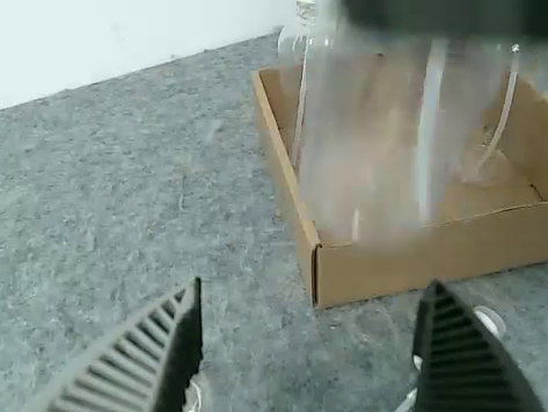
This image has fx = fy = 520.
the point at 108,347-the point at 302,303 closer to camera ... point at 108,347
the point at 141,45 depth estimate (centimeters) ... 43.6
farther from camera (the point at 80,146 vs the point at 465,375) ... point at 80,146
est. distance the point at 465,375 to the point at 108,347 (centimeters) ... 6.3
